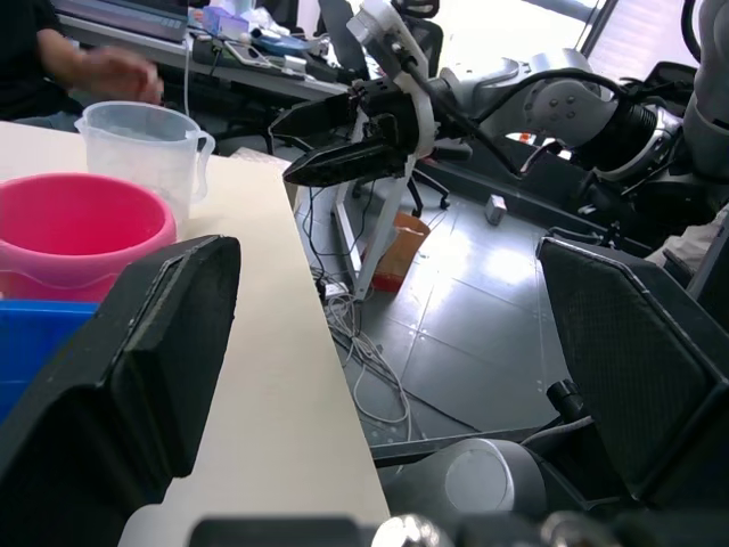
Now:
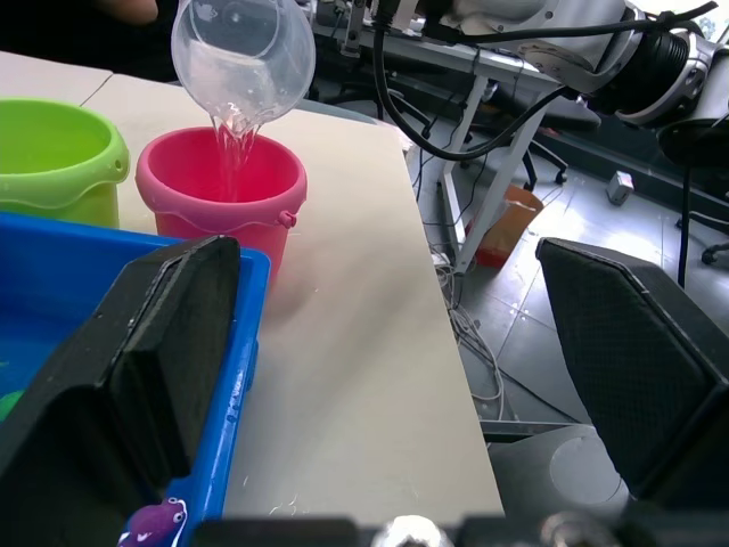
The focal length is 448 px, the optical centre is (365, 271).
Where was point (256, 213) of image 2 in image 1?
[117, 264]
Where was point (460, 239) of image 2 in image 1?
[357, 267]
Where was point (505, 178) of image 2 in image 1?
[392, 206]
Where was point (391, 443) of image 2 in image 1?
[281, 489]
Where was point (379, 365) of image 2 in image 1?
[267, 408]
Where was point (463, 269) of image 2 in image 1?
[361, 296]
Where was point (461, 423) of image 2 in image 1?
[353, 455]
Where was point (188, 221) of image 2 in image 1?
[35, 278]
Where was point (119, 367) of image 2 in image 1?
on the gripper
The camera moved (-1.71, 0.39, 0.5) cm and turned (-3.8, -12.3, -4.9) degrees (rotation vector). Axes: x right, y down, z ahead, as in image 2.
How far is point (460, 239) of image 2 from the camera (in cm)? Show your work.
In image 1: (357, 267)
Lens distortion: small
Without the rotation = (357, 267) rotated by (3.8, 12.3, 4.9) degrees = (456, 240)
Parallax in x = 456 - 460 = -4 px, too small to triangulate
Estimated depth ~ 147.6 cm
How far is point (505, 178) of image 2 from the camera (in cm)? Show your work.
In image 1: (392, 206)
Lens distortion: small
Without the rotation = (392, 206) rotated by (3.8, 12.3, 4.9) degrees = (499, 179)
Parallax in x = 499 - 505 = -6 px, too small to triangulate
Estimated depth ~ 125.3 cm
